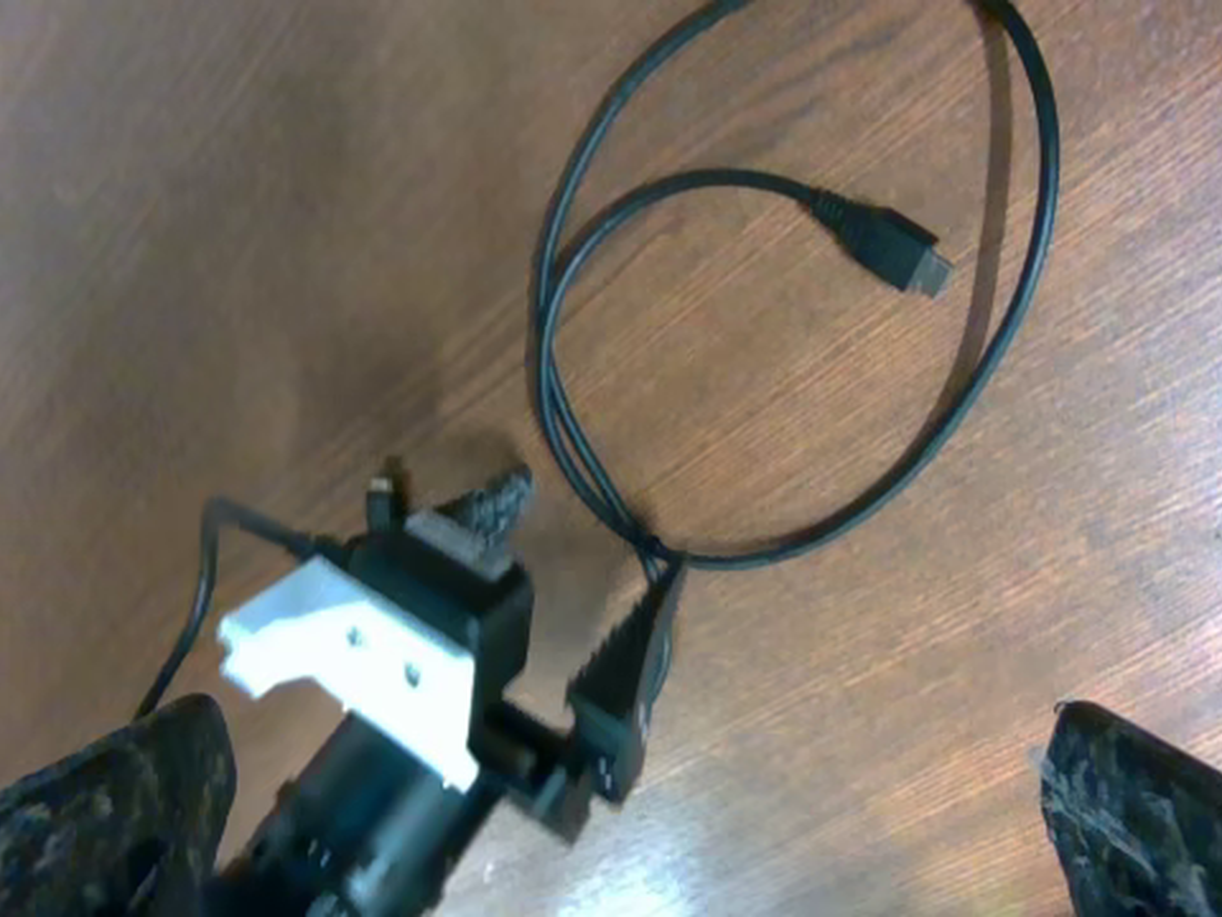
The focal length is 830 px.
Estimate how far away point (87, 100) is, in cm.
39.6
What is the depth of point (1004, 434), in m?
0.285
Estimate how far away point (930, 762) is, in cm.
31.8
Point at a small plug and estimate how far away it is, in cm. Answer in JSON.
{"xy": [882, 238], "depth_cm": 28.1}
